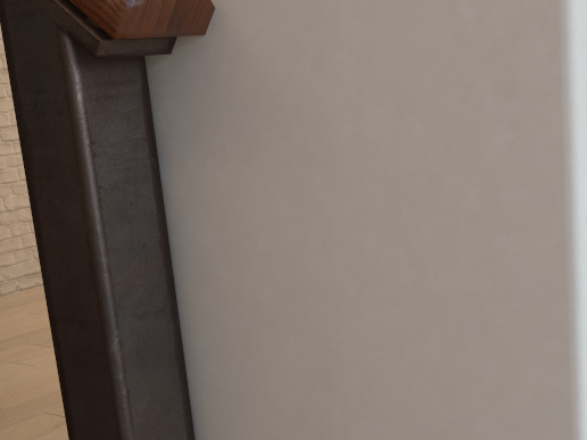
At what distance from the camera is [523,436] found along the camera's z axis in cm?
75

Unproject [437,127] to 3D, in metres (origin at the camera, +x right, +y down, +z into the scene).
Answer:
(0.11, -0.07, 0.76)

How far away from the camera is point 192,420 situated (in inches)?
38.7

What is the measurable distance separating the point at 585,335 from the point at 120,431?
434 millimetres

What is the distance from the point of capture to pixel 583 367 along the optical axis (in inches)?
28.2

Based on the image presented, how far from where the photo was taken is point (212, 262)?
3.04 ft

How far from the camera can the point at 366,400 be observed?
0.84 metres

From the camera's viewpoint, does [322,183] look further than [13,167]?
No

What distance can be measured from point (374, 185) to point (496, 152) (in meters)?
0.11

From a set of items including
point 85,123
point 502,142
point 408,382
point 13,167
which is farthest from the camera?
point 13,167

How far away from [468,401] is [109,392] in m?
0.34

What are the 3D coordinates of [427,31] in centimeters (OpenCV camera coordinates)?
(10, -14, 75)

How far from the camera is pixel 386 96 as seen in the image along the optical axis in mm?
780

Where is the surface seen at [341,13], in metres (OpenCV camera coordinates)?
(0.04, -0.16, 0.79)

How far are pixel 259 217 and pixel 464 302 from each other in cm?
21

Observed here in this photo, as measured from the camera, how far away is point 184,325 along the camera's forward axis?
967 millimetres

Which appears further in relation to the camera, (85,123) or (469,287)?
(85,123)

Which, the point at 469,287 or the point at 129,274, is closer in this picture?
the point at 469,287

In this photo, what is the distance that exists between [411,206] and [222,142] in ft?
0.66

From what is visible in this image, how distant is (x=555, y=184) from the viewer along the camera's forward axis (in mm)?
705

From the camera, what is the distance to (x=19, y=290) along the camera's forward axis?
1.03 metres

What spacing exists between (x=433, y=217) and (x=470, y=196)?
4 centimetres

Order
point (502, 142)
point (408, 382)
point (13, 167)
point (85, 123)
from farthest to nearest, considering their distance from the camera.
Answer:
point (13, 167), point (85, 123), point (408, 382), point (502, 142)
